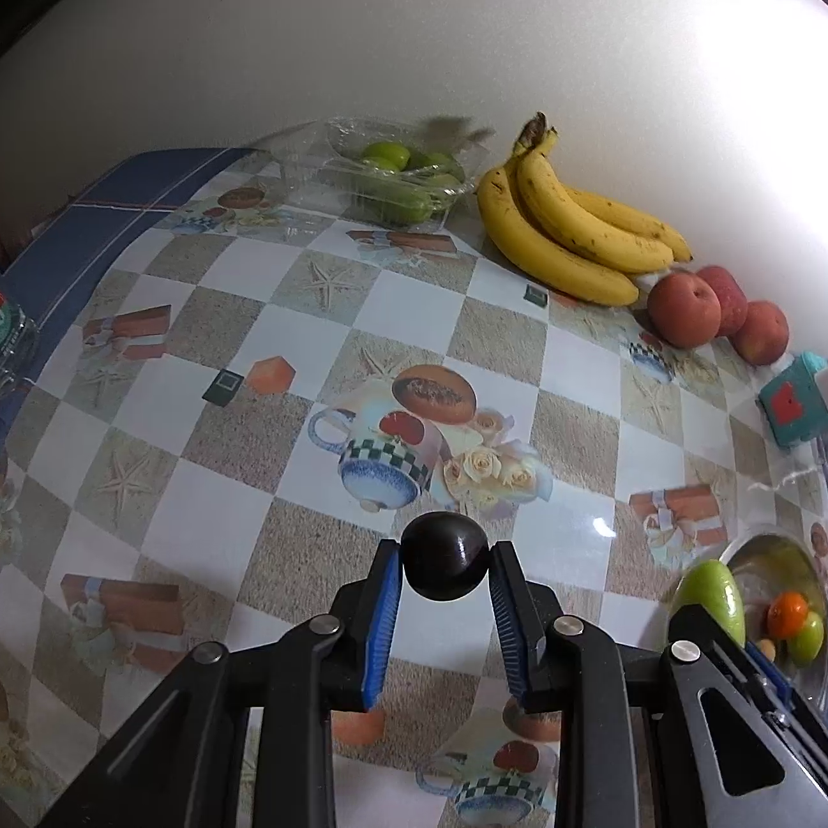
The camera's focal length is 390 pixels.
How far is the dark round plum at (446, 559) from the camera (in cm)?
12.0
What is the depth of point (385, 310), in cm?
26.3
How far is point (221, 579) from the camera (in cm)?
17.5
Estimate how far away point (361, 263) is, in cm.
27.6
